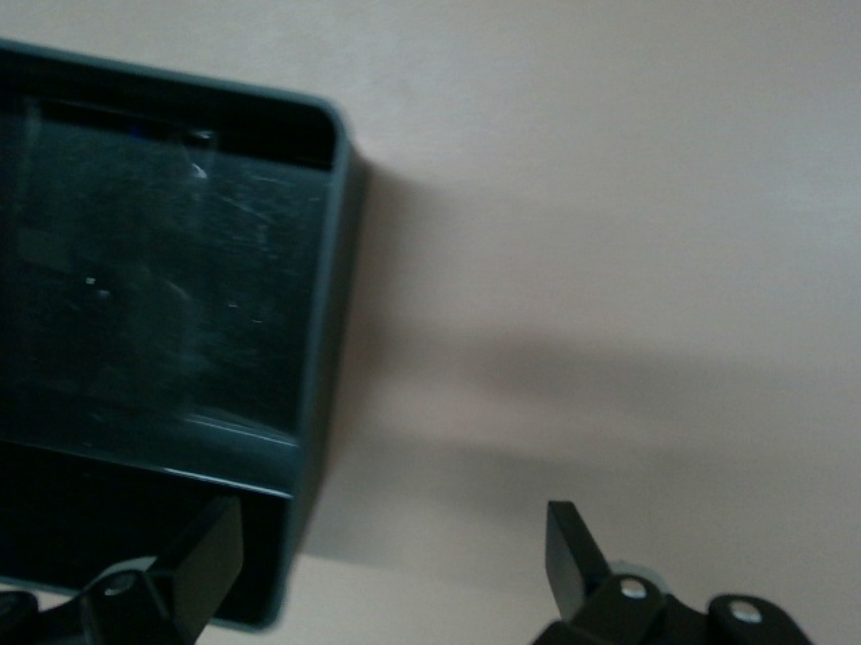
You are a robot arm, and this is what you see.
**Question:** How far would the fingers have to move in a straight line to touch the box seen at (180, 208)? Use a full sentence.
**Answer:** Distance from the claw tips to the box is estimated at 0.228 m.

